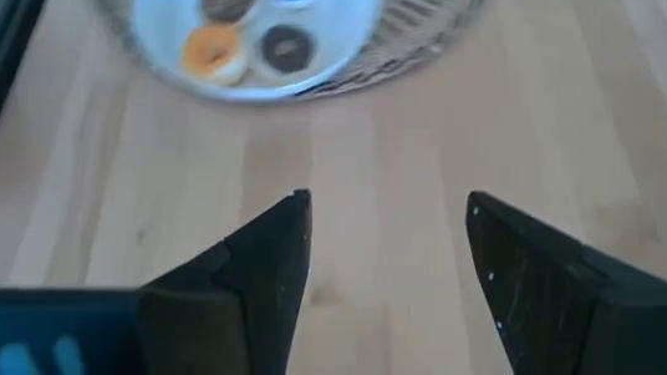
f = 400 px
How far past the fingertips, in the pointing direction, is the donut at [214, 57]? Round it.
approx. 20 cm
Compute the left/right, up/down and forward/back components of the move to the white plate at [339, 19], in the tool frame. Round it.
left by 2 cm, up by 4 cm, forward by 26 cm
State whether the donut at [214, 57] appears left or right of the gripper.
left
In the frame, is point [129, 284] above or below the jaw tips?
below
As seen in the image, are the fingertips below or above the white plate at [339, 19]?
below
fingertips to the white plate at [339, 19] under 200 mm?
no
